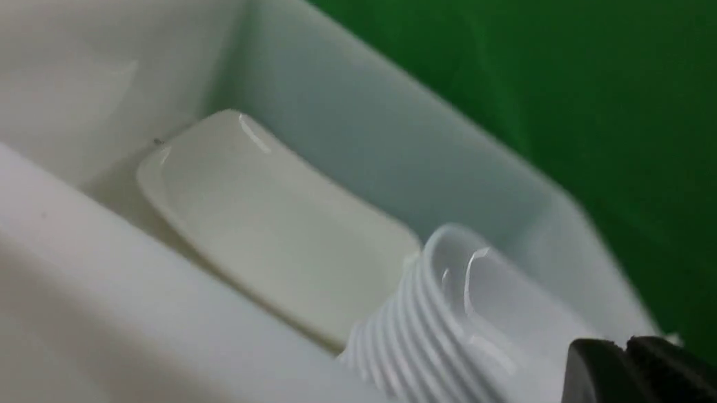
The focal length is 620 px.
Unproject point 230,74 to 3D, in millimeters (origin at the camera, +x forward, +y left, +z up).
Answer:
(606, 122, 122)

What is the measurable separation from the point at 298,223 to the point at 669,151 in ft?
1.308

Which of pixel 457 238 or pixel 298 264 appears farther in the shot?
pixel 298 264

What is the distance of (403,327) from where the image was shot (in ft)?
0.773

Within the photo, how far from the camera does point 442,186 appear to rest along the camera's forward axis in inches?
24.36

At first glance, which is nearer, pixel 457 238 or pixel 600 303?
pixel 457 238

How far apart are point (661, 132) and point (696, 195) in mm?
84

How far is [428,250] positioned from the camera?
247 millimetres

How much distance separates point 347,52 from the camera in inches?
23.24

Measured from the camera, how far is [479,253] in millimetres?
278

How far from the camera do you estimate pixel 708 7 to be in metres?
0.580

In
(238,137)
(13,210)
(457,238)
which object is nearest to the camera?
(13,210)

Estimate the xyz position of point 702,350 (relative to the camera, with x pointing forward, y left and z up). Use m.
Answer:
(0.724, -0.408, -0.178)

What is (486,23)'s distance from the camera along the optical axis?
0.615m

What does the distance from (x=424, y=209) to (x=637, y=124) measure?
23.4 cm

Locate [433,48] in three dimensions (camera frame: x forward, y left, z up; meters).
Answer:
(0.629, -0.075, 0.153)

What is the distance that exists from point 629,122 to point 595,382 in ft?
1.958

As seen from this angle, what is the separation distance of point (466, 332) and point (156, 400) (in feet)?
0.407

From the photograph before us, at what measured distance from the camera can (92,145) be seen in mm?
412

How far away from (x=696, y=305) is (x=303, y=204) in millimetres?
480

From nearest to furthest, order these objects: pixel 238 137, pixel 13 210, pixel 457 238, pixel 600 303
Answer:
pixel 13 210 → pixel 457 238 → pixel 600 303 → pixel 238 137

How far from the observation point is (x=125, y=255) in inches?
5.37
